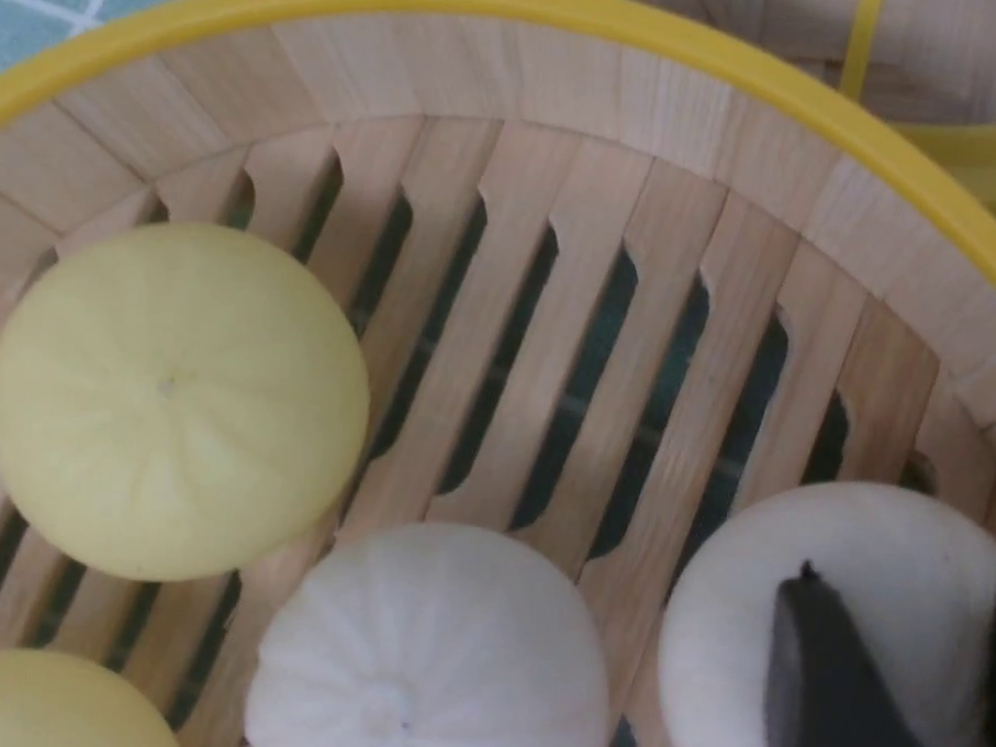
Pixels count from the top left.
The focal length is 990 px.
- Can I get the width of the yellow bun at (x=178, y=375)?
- Approx. 5.4 cm.
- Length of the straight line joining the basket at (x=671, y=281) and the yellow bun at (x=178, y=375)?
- Approx. 8.4 cm.
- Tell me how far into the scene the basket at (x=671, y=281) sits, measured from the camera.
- Approx. 17.5 cm.
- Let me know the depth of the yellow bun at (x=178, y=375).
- Approx. 14.1 cm.
